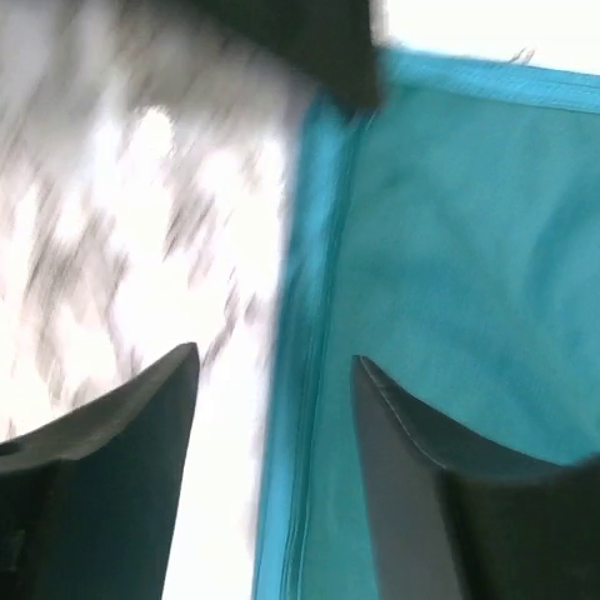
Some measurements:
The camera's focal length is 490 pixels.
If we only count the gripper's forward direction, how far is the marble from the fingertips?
Around 59 mm.
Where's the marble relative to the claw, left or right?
Left.
